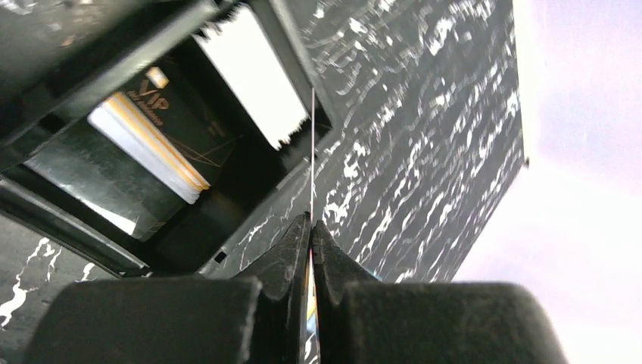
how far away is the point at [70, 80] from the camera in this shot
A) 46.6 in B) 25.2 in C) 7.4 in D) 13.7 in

C)

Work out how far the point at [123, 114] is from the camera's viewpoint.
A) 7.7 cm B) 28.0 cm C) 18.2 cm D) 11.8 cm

C)

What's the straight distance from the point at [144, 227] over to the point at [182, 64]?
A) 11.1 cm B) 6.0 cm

A)

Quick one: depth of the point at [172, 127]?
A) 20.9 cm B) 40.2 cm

A)

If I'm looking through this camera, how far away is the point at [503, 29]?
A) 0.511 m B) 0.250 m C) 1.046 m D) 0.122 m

A)

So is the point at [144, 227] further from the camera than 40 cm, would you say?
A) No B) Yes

A)

